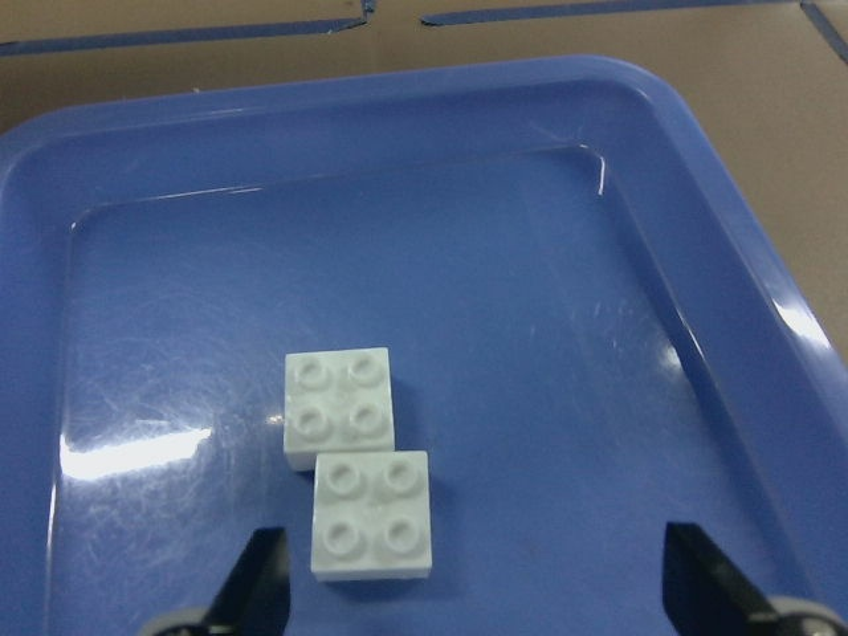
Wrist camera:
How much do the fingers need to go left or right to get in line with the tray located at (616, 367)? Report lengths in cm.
That's 5 centimeters to the right.
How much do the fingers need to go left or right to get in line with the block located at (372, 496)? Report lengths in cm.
That's 3 centimeters to the left.
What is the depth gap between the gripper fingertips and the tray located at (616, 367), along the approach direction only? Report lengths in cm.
Around 6 centimeters to go.
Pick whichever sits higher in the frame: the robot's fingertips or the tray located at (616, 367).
The tray located at (616, 367) is higher in the frame.
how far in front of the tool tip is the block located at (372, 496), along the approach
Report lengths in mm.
About 12 millimeters, forward only.
